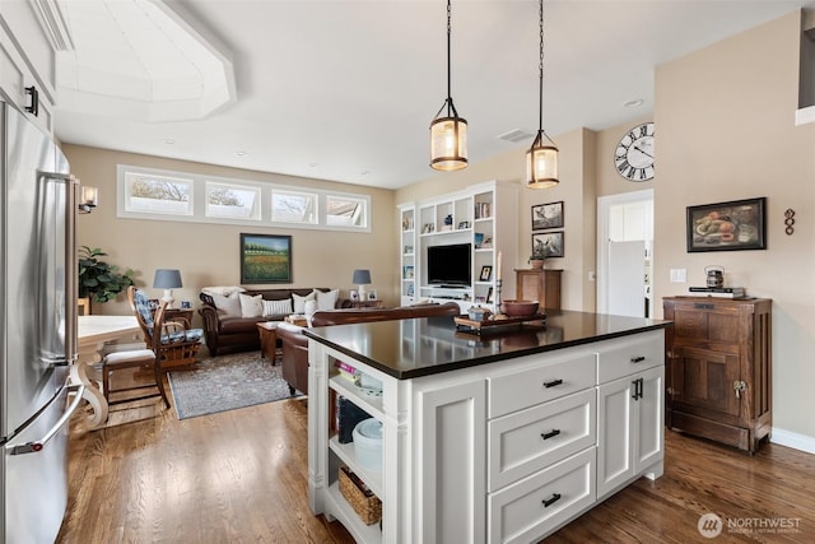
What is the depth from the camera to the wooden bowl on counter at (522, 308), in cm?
211.9
